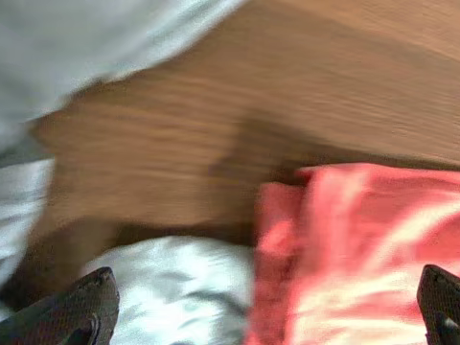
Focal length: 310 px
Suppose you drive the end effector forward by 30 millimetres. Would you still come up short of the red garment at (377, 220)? Yep.
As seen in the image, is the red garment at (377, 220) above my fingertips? Yep.
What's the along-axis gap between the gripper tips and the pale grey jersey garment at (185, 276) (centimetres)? 4.5 centimetres.
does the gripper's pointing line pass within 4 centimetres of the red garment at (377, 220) Nope.
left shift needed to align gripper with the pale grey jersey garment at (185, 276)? Yep.
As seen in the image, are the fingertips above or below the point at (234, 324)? Above.
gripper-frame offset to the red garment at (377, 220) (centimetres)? 5.8 centimetres to the right, then 2.4 centimetres down, then 6.7 centimetres forward.
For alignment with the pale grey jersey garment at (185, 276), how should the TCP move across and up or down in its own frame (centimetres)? 4.1 centimetres to the left, then 4.2 centimetres down.
